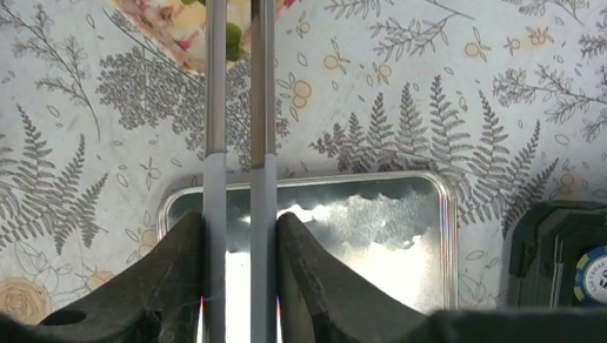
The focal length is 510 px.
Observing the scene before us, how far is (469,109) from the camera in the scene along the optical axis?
333 mm

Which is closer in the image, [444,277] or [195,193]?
[195,193]

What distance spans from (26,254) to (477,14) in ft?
1.049

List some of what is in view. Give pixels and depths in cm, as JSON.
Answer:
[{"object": "tray", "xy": [374, 246], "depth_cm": 33.6}]

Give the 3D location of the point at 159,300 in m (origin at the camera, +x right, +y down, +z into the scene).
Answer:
(-0.024, 0.021, 0.081)

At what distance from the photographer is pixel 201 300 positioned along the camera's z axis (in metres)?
0.121

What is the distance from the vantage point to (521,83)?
13.21 inches

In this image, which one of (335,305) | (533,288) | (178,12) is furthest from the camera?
(533,288)

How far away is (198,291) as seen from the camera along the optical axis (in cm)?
11.8

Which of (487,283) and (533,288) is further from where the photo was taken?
(487,283)

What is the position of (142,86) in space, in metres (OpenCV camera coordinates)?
(-0.099, -0.052, 0.301)

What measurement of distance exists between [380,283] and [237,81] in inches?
6.28

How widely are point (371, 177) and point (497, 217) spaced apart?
8.8cm

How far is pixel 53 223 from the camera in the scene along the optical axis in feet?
1.000

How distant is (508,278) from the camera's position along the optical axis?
353 millimetres

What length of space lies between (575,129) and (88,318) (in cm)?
34.5

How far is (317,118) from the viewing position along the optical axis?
32.0 cm

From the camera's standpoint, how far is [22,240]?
0.304m
